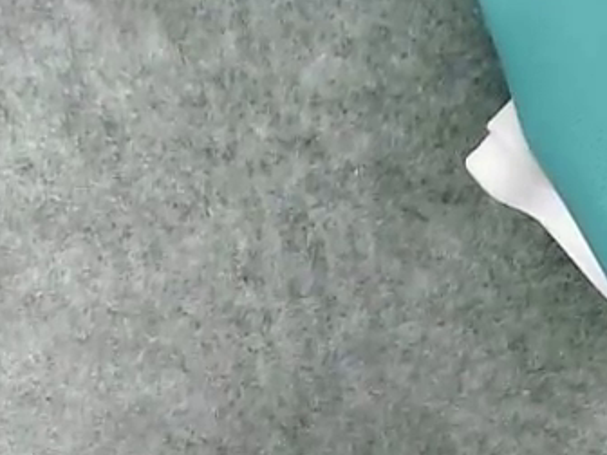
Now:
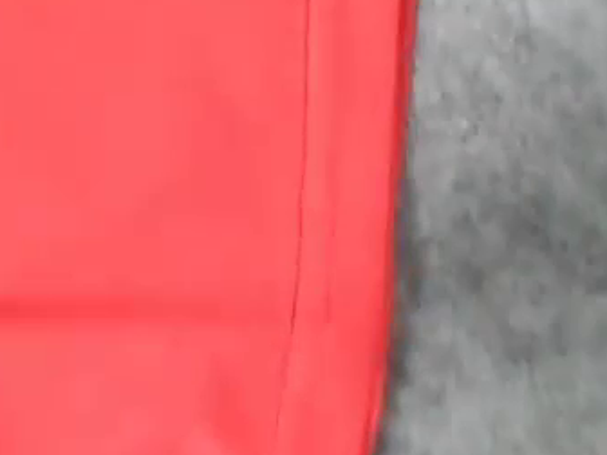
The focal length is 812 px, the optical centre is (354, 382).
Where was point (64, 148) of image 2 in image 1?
out of view
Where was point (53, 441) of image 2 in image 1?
out of view
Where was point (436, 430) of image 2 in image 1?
out of view
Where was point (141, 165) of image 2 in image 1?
out of view
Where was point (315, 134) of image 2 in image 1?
out of view
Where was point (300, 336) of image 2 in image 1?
out of view
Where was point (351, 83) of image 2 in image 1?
out of view
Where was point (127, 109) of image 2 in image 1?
out of view
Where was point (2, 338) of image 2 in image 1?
out of view
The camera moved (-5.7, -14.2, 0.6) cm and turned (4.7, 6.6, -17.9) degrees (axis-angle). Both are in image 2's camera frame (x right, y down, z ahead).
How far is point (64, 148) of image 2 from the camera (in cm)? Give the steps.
Match in image 1: out of view, so can't triangulate
Depth ≈ 15.9 cm
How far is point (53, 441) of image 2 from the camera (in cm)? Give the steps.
Match in image 1: out of view, so can't triangulate
Depth ≈ 17.4 cm
